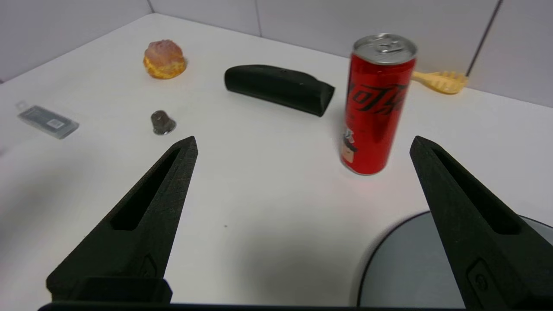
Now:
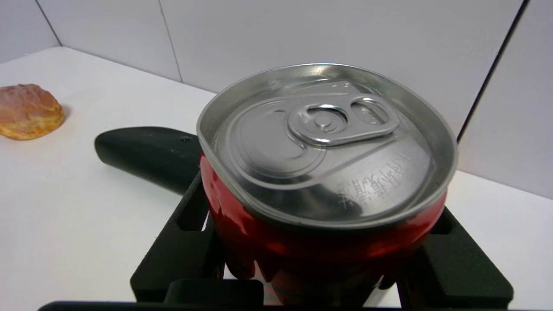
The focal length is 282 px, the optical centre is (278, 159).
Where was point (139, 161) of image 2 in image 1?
[255, 86]
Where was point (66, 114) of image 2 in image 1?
[186, 62]
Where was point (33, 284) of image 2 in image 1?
[212, 150]
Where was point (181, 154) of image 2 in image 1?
[283, 80]
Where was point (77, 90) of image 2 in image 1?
[184, 46]
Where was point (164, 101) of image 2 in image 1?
[251, 50]
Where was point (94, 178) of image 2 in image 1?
[221, 100]
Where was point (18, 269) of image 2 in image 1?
[201, 143]
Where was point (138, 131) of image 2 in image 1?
[251, 67]
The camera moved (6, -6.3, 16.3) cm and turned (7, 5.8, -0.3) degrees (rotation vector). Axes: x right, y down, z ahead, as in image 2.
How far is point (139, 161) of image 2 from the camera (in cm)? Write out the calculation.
Match in image 1: (255, 86)
Lens distortion: small
Without the rotation = (255, 86) rotated by (-7, -5.8, 0.3) degrees = (227, 121)
Disparity in x = 227 - 139 = 88 px
Pixels from centre = 227 - 278 = -51 px
Depth = (focal length * move right - pixels from centre * move ahead) / disparity = (282 * 6 - (-51) * 16.3) / 88 = (1692 - (-831.3)) / 88 = 2523.3 / 88 = 28.7 cm
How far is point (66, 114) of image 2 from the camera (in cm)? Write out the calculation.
Match in image 1: (186, 62)
Lens distortion: small
Without the rotation = (186, 62) rotated by (-7, -5.8, 0.3) degrees = (157, 96)
Disparity in x = 157 - 66 = 91 px
Pixels from centre = 157 - 278 = -121 px
Depth = (focal length * move right - pixels from centre * move ahead) / disparity = (282 * 6 - (-121) * 16.3) / 91 = (1692 - (-1972.3)) / 91 = 3664.3 / 91 = 40.3 cm
